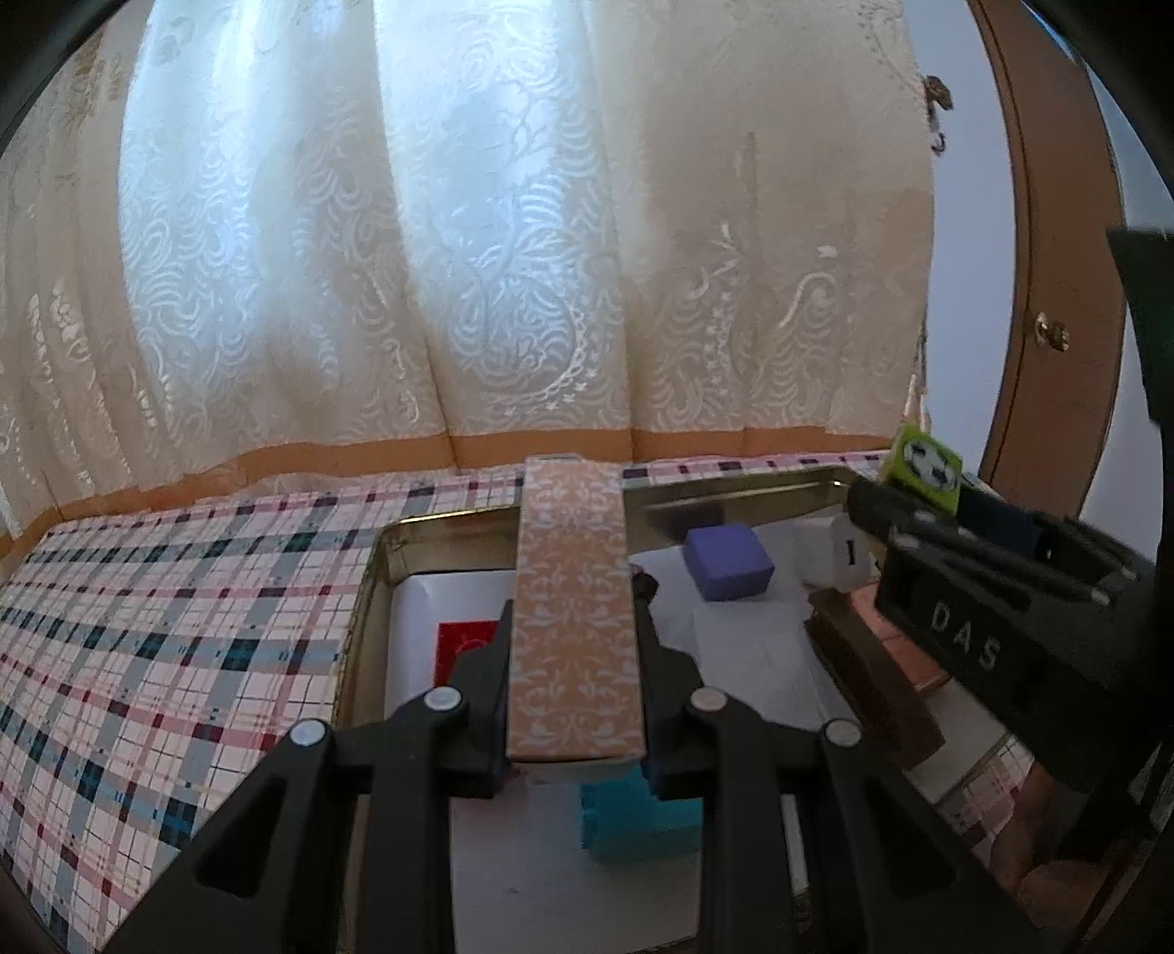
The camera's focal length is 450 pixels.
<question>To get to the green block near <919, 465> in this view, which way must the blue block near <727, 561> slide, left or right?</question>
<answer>Right</answer>
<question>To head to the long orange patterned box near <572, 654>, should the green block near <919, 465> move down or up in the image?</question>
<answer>Down</answer>
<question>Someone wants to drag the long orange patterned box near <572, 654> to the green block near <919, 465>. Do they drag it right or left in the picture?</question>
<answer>Right</answer>
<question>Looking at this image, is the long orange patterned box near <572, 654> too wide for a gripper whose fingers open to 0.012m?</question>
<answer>Yes</answer>
